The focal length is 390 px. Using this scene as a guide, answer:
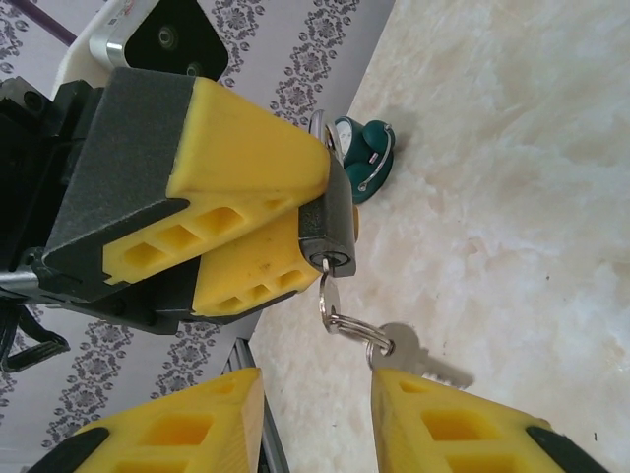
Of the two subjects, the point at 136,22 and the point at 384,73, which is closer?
the point at 136,22

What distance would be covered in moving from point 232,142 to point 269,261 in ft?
0.164

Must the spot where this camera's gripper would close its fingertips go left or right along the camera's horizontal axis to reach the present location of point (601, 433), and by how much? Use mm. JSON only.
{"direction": "right", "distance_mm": 121}

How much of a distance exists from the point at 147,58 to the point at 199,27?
1.14 inches

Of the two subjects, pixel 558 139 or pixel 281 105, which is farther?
pixel 281 105

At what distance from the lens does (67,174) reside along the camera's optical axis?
10.8cm

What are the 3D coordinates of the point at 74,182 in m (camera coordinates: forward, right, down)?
(0.094, -0.059, -0.014)

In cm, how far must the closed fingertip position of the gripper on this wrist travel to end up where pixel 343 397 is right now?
26.8

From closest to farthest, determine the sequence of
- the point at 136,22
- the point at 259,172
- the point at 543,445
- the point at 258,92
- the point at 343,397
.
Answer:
1. the point at 543,445
2. the point at 259,172
3. the point at 136,22
4. the point at 343,397
5. the point at 258,92

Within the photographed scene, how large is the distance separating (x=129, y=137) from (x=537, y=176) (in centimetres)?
23.4

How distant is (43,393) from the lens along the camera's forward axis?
608 millimetres

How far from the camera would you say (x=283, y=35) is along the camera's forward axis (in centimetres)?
61.6

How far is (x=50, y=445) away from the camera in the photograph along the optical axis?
0.628 metres

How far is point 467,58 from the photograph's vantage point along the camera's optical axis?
355 mm

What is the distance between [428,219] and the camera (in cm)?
32.2

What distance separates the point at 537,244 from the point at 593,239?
30mm

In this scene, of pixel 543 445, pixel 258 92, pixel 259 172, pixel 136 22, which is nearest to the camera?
pixel 543 445

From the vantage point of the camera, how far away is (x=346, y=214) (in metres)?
0.108

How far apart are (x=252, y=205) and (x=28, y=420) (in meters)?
0.737

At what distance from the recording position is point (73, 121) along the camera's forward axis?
118mm

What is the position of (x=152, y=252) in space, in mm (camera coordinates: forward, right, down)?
(105, -44, 3)

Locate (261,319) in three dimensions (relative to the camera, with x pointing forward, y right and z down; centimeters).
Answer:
(61.5, -8.6, 12.5)

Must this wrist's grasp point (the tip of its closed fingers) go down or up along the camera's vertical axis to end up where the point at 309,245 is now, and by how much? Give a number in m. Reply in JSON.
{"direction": "up", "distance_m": 0.034}

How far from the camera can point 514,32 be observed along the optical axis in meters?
0.307

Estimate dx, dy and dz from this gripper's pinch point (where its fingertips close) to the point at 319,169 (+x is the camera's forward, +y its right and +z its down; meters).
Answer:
(0.005, 0.000, -0.053)

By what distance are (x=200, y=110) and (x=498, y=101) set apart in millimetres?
274

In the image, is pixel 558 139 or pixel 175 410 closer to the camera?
pixel 175 410
